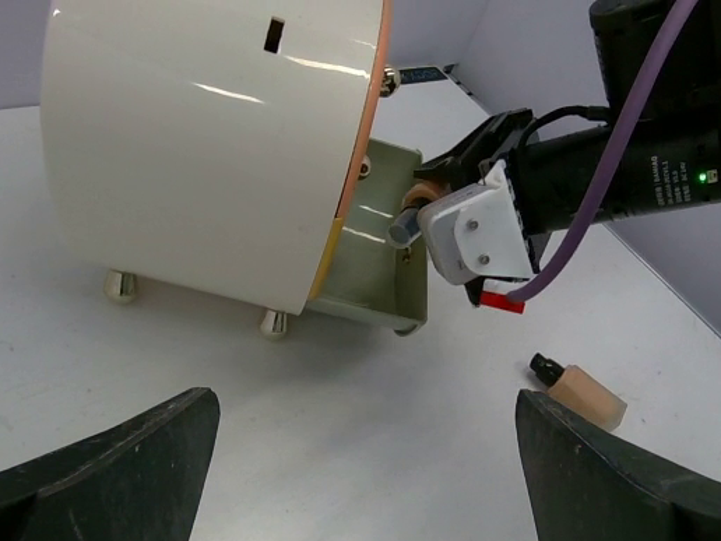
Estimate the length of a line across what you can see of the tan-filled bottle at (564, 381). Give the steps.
True span: about 10.2 cm
Edges: (532, 360), (622, 420)
Span in the image = sqrt((622 - 532)^2 + (420 - 360)^2) = 108 px
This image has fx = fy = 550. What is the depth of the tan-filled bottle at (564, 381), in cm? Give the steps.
Distance from the camera = focal length * true span / span in the image = 550 * 10.2 / 108 = 51.9 cm
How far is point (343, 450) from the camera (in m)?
0.438
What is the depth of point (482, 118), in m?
0.822
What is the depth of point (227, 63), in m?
0.282
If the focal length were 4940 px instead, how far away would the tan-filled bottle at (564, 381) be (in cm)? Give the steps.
Distance from the camera = focal length * true span / span in the image = 4940 * 10.2 / 108 = 466.6 cm
